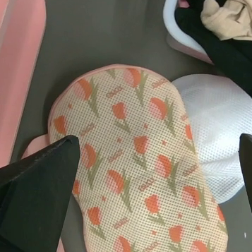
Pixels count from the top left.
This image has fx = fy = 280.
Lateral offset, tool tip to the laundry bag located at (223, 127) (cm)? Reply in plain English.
My estimate is 9.1 cm right.

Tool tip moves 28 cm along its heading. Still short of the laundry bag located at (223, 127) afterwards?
no

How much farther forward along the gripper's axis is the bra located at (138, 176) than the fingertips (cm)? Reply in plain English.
Approximately 7.3 cm.

